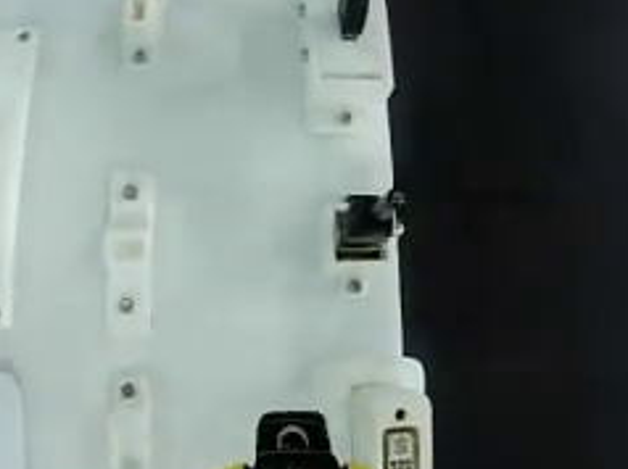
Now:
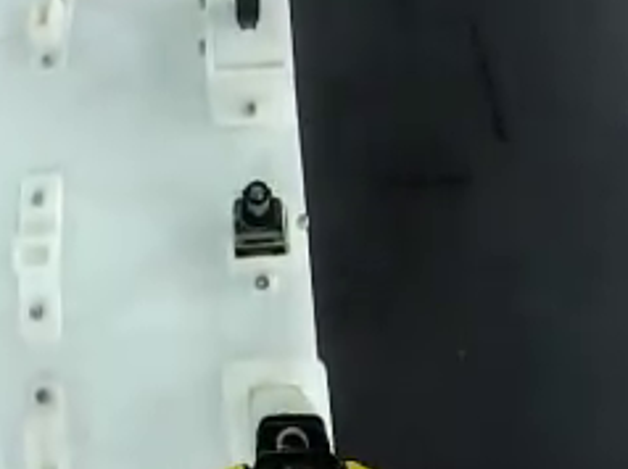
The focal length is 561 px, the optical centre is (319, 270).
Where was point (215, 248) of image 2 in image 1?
[310, 251]
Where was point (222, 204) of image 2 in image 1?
[320, 209]
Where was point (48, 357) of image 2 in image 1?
[136, 351]
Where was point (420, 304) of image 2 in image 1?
[497, 313]
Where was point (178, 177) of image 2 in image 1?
[274, 180]
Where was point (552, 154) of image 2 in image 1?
[615, 176]
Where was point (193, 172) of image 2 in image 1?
[288, 177]
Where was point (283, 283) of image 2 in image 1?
[374, 288]
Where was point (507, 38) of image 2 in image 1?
[576, 64]
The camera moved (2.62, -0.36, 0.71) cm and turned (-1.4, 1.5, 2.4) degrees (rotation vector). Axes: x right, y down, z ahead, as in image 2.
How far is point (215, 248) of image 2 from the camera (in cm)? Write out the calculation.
Match in image 1: (310, 251)
Lens distortion: small
Corrected for the turn = (310, 251) rotated by (1.4, -1.5, -2.4) degrees = (294, 238)
Shift in x = 294 - 215 = 79 px
Pixels from centre = 294 - 319 = -25 px
Depth = (focal length · move right - pixels from centre · move ahead) / shift = (561 · 2.62 - (-25) · 0.71) / 79 = (1469.82 - (-17.75)) / 79 = 1487.57 / 79 = 18.8 cm
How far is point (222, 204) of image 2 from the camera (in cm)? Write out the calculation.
Match in image 1: (320, 209)
Lens distortion: small
Corrected for the turn = (320, 209) rotated by (1.4, -1.5, -2.4) degrees = (302, 195)
Shift in x = 302 - 222 = 80 px
Pixels from centre = 302 - 319 = -17 px
Depth = (focal length · move right - pixels from centre · move ahead) / shift = (561 · 2.62 - (-17) · 0.71) / 80 = (1469.82 - (-12.07)) / 80 = 1481.89 / 80 = 18.5 cm
